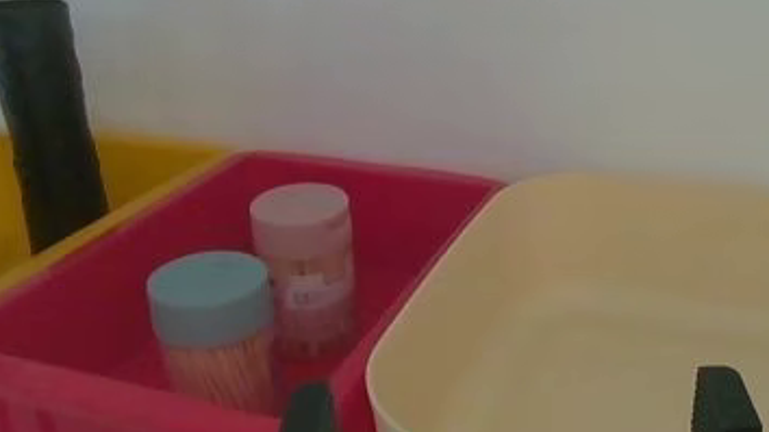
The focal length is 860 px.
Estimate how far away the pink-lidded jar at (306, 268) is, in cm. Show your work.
True size ≈ 8.6 cm
Edges: (297, 186), (316, 356)
Size in pixels = √((316 − 297)² + (356 − 186)²) = 171 px
Depth = focal length × true size ÷ size in pixels = 860 × 8.6 ÷ 171 = 43.3 cm
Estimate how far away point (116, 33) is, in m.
0.56
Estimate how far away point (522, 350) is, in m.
0.44
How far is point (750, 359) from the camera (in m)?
0.43
